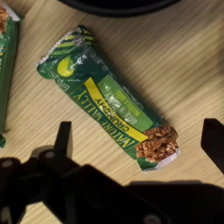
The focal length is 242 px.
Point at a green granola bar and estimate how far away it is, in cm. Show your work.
Location: (106, 102)
Edges: (55, 43), (169, 162)
Size in pixels = √((169 − 55)² + (162 − 43)²) = 165 px
Physical size ≈ 13.3 cm
Depth = focal length × physical size / size in pixels = 242 × 13.3 / 165 = 19.5 cm
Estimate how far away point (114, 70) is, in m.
0.182
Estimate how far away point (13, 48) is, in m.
0.186
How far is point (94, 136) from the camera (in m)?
0.223
